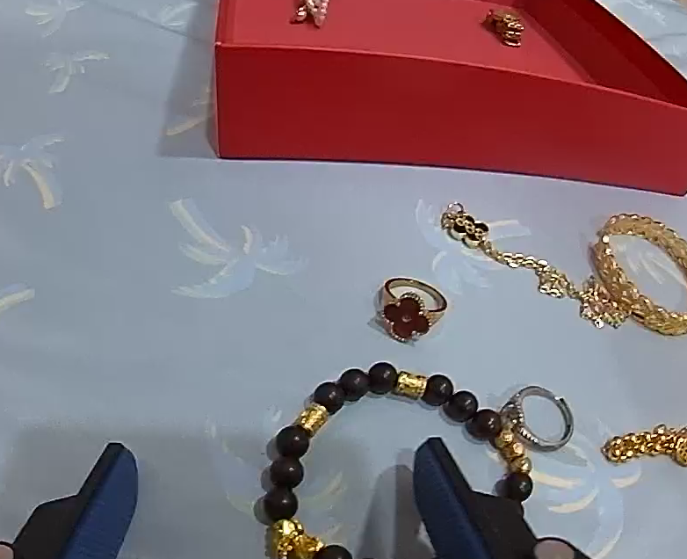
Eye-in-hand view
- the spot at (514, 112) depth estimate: 19.9 centimeters.
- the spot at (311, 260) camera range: 17.1 centimeters.
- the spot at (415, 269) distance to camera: 17.6 centimeters.
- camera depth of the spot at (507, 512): 8.9 centimeters.
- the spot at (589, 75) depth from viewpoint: 32.3 centimeters.
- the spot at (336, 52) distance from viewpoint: 17.3 centimeters.
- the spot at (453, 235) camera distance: 19.0 centimeters.
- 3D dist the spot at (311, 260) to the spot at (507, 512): 10.4 centimeters.
